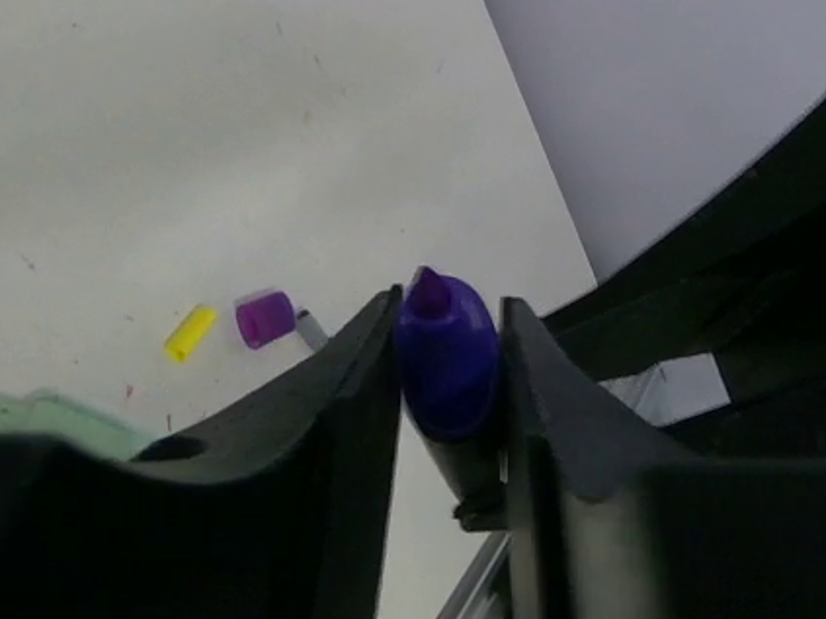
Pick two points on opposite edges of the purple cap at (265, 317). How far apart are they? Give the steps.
True span ≈ 3.3 cm
Edge pixels: (239, 331), (291, 305)
Span in the image = √((291 - 239)² + (331 - 305)²) = 58 px
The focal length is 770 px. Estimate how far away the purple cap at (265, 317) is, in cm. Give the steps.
Distance from the camera = focal length · true span / span in the image = 770 · 3.3 / 58 = 43.8 cm
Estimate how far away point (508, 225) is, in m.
0.70
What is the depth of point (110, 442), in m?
0.35
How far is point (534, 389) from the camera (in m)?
0.10
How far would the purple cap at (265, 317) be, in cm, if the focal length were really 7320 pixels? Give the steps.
Distance from the camera = focal length · true span / span in the image = 7320 · 3.3 / 58 = 416.5 cm
